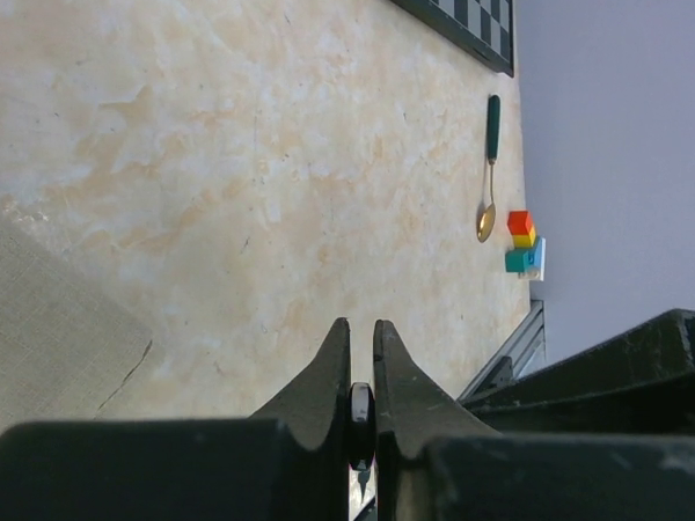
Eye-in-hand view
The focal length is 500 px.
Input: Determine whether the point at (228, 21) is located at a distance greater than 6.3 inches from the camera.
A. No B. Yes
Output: B.
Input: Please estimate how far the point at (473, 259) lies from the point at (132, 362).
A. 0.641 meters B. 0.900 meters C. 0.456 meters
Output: C.
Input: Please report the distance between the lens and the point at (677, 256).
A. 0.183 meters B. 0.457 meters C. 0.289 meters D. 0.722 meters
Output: D.
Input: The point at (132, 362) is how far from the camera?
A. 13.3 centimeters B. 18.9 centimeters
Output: B.
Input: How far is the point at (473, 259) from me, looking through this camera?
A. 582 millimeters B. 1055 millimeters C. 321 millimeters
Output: A.
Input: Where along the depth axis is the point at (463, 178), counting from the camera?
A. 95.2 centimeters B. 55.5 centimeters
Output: B.
